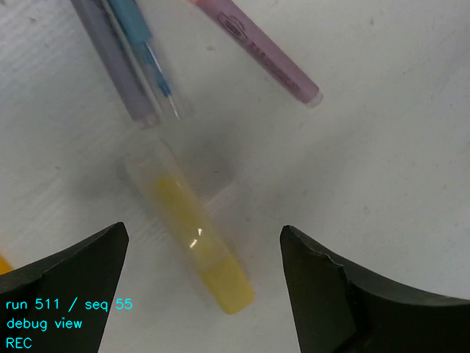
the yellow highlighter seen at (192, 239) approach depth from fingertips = 1.0 centimetres
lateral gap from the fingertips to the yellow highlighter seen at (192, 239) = Left 0.7 centimetres
